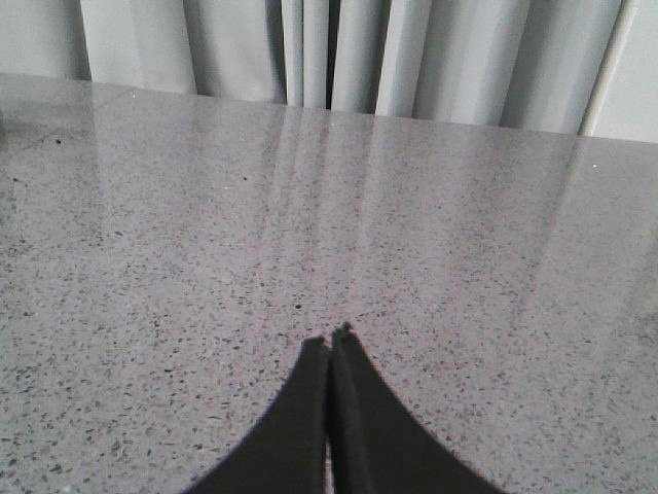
Measured from the camera, pixel (x=568, y=460) is 19.1 cm away.
In camera coordinates, pixel (x=494, y=217) has a depth of 38.5 cm.
The distance from the camera to pixel (x=208, y=166) is 42.5 cm.
